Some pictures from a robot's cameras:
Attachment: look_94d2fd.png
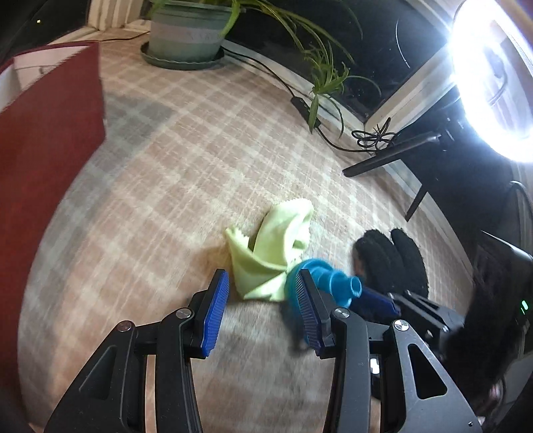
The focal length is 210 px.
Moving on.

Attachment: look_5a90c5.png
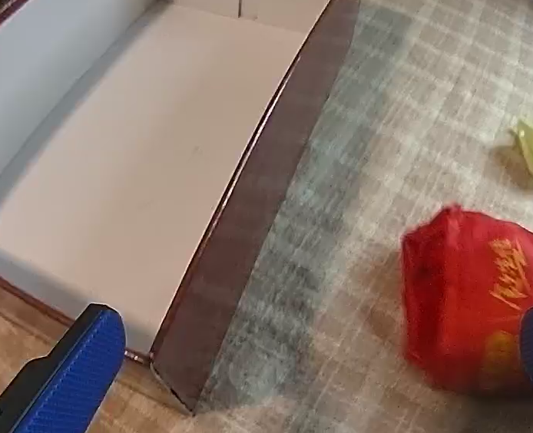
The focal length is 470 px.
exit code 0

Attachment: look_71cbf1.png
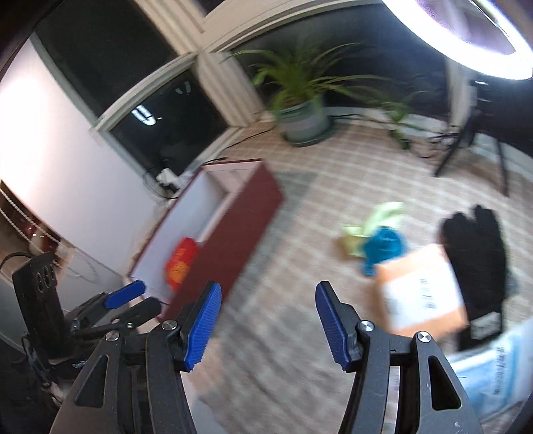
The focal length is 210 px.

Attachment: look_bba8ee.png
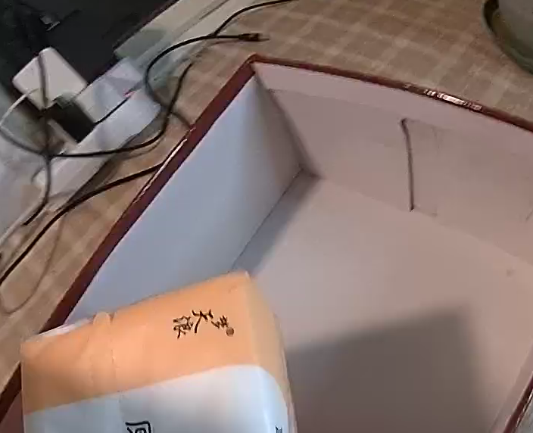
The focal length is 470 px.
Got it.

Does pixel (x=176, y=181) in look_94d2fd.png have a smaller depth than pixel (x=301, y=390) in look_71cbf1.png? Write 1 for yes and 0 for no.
1

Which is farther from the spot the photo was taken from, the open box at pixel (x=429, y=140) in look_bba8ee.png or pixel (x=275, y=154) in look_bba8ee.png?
pixel (x=275, y=154) in look_bba8ee.png

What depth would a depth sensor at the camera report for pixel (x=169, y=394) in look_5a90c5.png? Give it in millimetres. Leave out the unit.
175

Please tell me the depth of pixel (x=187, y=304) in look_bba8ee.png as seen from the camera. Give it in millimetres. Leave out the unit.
121

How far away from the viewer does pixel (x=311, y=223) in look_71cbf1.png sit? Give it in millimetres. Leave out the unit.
344

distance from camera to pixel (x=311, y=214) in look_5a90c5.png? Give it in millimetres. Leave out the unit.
282

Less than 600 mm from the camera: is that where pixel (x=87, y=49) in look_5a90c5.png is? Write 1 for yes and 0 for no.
1

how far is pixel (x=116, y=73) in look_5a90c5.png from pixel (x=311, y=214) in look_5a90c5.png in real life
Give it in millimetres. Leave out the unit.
187

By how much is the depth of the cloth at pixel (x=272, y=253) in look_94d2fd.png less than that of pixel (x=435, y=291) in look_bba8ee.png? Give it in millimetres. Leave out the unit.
106

